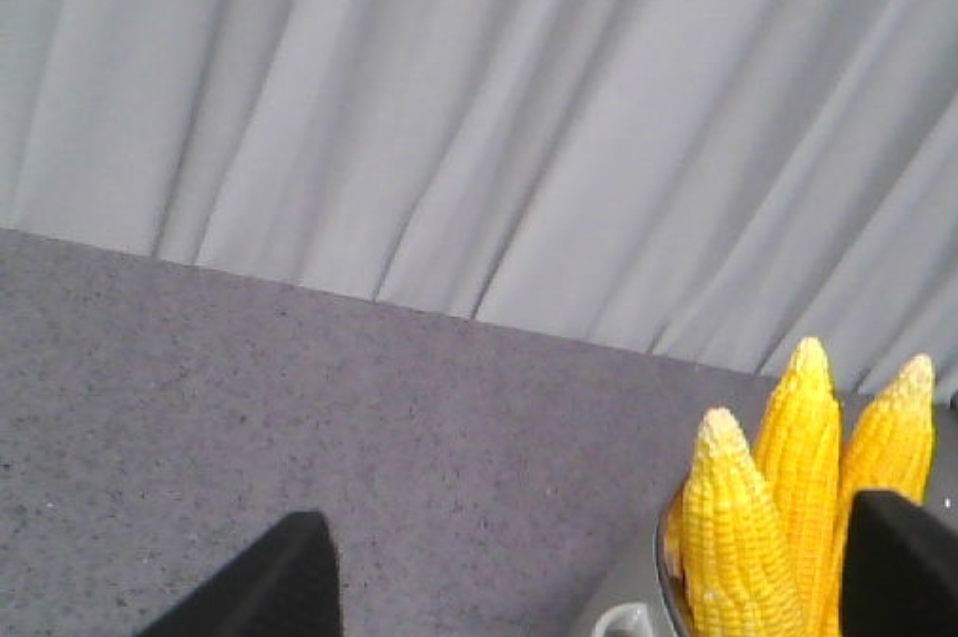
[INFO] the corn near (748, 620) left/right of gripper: Right.
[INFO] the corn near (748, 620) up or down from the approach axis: Down.
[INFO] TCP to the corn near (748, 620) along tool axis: 20.4 centimetres.
